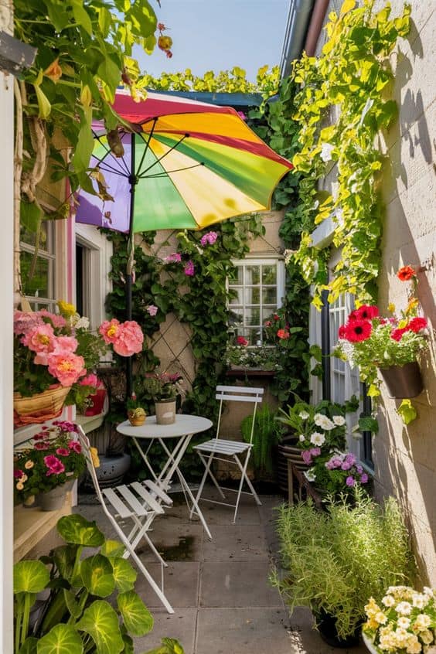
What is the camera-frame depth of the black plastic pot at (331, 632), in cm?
216.4
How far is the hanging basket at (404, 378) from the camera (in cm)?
195.9
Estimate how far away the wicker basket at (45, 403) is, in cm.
122.7
